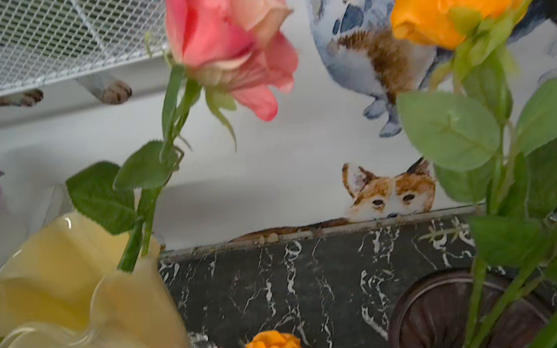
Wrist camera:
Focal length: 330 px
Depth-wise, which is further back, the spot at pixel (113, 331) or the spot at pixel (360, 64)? The spot at pixel (360, 64)
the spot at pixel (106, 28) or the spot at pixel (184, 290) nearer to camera The spot at pixel (106, 28)
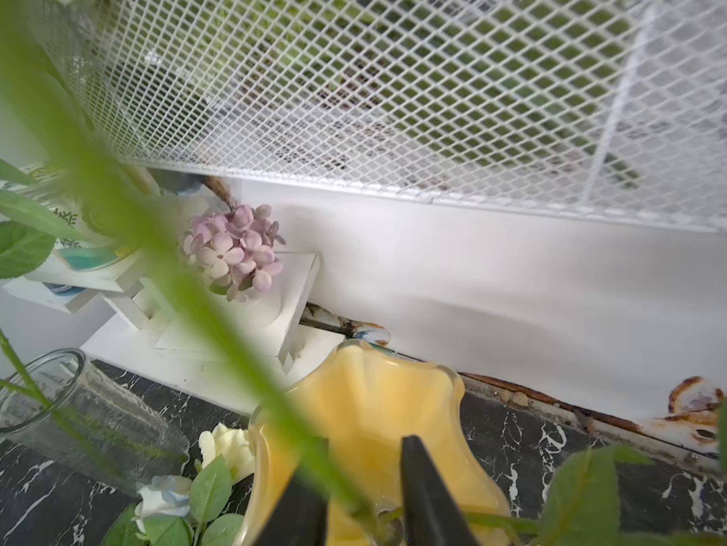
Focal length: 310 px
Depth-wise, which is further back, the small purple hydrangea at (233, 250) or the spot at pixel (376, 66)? The small purple hydrangea at (233, 250)
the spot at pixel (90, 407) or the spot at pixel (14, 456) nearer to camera The spot at pixel (90, 407)
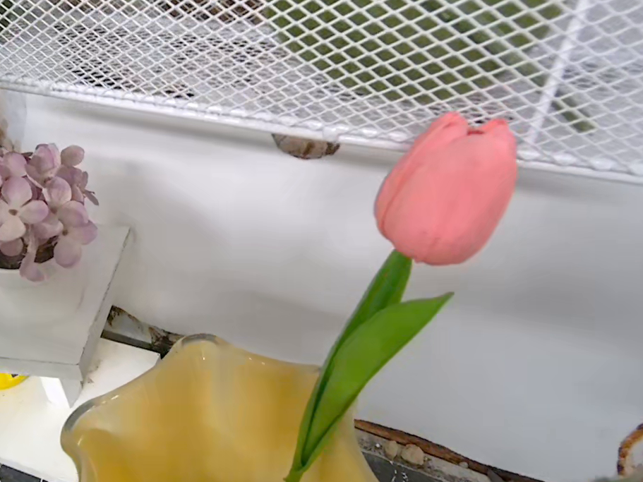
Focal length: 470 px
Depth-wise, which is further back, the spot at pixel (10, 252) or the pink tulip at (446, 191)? The spot at pixel (10, 252)
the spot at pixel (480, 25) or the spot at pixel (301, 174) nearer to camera The spot at pixel (480, 25)
